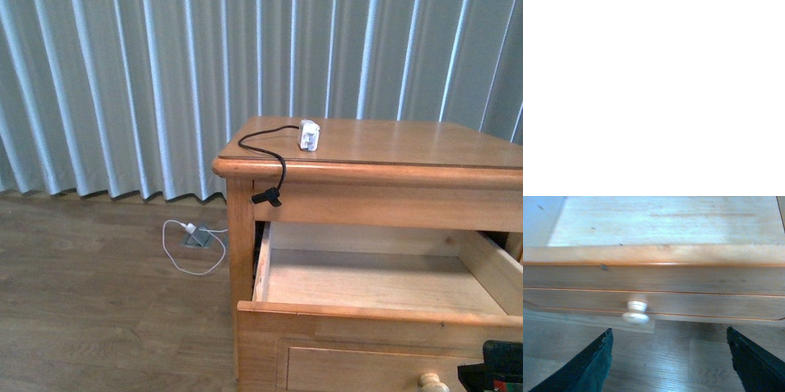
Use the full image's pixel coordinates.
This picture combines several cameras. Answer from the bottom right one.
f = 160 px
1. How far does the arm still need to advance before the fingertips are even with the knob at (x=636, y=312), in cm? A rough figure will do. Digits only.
4
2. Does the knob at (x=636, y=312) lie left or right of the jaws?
left
